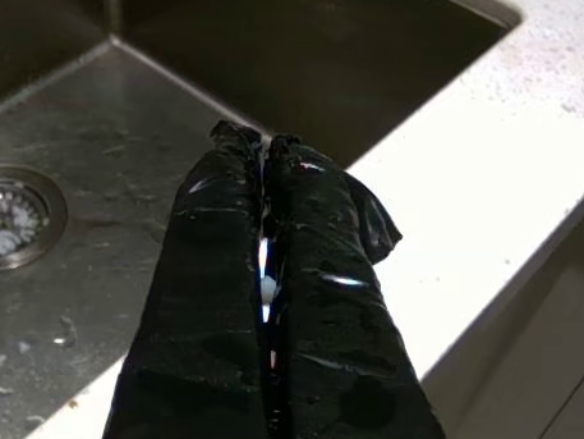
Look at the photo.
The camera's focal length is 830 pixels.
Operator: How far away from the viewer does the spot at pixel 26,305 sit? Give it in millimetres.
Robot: 614 millimetres
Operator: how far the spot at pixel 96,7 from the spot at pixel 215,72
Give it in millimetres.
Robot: 134 millimetres
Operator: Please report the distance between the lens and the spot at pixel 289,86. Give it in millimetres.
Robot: 722 millimetres
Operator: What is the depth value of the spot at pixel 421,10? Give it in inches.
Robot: 23.8 inches
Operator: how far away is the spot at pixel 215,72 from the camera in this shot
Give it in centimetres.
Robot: 77.1 centimetres
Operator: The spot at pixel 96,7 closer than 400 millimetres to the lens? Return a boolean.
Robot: false
